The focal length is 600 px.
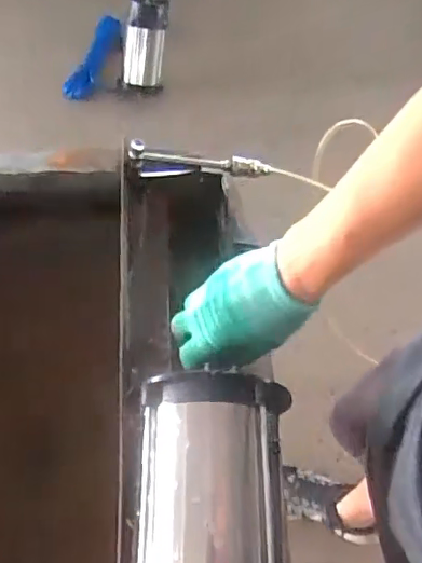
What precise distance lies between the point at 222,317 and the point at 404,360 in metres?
0.198

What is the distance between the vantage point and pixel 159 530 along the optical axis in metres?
0.437

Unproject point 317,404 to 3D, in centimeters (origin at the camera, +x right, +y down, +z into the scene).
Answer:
(24.7, 29.2, 141.2)

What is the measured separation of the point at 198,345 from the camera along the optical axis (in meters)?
0.546

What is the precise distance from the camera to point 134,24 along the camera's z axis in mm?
1688

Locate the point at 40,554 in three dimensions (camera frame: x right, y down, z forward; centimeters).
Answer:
(-22.1, 35.3, 75.6)

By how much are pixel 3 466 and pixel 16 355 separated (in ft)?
0.483

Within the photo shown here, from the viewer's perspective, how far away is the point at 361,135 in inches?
32.77

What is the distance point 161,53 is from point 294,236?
1.417 meters

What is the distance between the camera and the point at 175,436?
18.17 inches

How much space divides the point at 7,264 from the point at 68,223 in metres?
0.097

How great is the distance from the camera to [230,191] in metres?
0.743

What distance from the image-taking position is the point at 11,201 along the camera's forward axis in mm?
767

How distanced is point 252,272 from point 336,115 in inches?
77.47

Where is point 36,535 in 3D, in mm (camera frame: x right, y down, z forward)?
(-228, 331, 763)

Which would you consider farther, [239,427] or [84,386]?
[84,386]

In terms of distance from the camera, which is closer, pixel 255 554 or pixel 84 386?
pixel 255 554

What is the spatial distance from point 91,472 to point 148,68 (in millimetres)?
1324

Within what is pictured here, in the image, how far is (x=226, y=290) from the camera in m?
0.547

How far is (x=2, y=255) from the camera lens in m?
0.777
